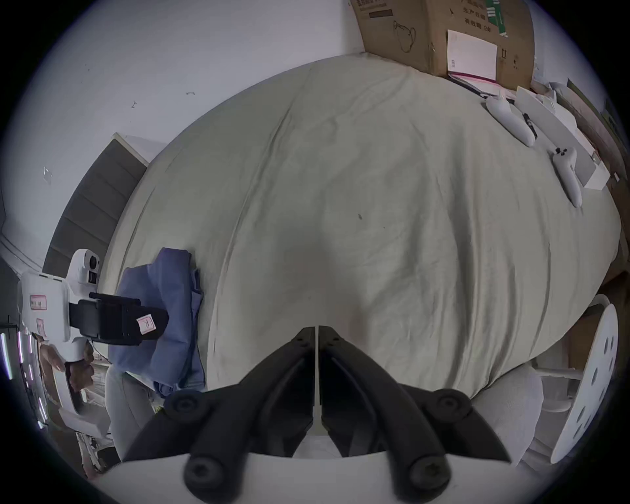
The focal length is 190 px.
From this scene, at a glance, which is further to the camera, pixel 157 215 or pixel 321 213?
pixel 157 215

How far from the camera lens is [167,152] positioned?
0.648m

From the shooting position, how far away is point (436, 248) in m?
0.133

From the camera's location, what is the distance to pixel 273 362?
0.221 feet

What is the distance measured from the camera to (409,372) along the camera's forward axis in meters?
0.104

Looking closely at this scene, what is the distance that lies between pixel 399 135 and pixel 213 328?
1.044ft

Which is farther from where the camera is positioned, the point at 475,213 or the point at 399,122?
the point at 399,122

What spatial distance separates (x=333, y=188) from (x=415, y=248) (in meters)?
0.103

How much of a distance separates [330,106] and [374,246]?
11.59 inches

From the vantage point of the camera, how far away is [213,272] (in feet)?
0.642

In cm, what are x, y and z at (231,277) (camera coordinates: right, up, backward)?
(-8.8, -2.7, -18.4)

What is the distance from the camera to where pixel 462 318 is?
104 mm

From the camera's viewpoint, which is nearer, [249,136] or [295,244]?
[295,244]

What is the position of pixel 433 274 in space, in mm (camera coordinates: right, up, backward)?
(93, -17, -127)

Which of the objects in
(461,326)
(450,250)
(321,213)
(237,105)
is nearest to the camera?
(461,326)

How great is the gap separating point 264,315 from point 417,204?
0.173 metres

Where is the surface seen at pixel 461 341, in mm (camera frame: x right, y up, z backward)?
(106, -65, -98)

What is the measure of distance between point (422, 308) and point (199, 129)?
0.890m

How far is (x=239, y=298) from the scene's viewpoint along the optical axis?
0.171 meters

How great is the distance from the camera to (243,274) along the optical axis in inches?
7.11

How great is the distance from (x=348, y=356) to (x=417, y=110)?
13.50 inches

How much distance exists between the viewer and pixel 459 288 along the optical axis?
0.114m

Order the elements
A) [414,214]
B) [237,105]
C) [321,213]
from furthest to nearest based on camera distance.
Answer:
[237,105], [321,213], [414,214]
